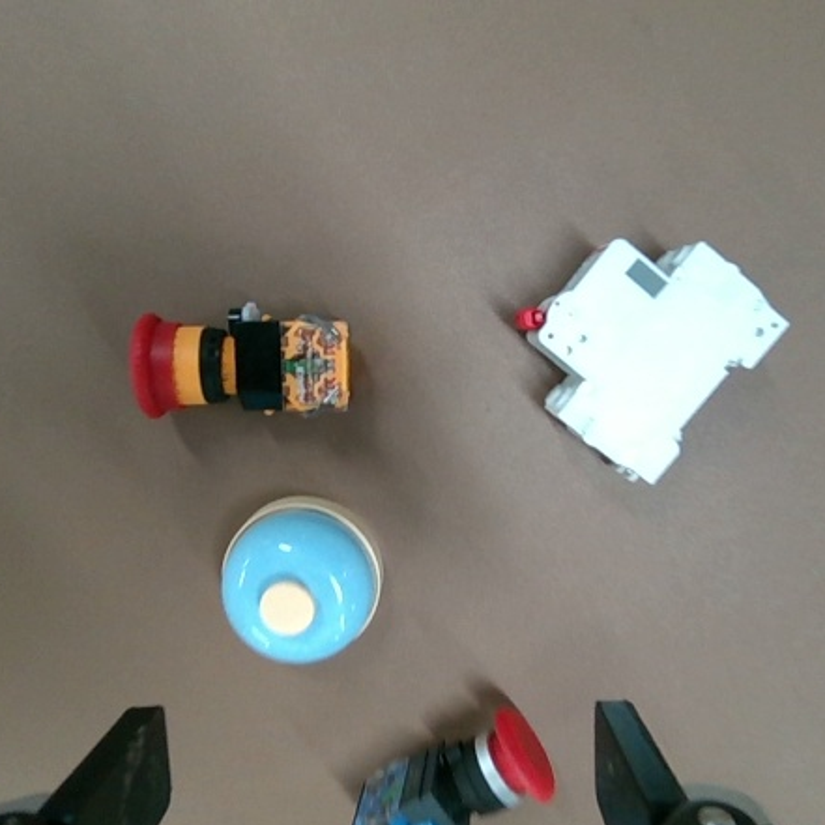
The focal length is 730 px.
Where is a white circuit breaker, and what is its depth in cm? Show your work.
Position in the image: (642, 335)
Endpoints: (565, 423), (714, 249)
Size in the image = √((714 - 565)² + (423 - 249)²) = 229 px
Physical size ≈ 7.7 cm
Distance = focal length · physical size / size in the image = 730 · 7.7 / 229 = 24.5 cm
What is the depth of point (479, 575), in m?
0.299
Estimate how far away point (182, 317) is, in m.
0.284
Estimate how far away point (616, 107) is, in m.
0.270
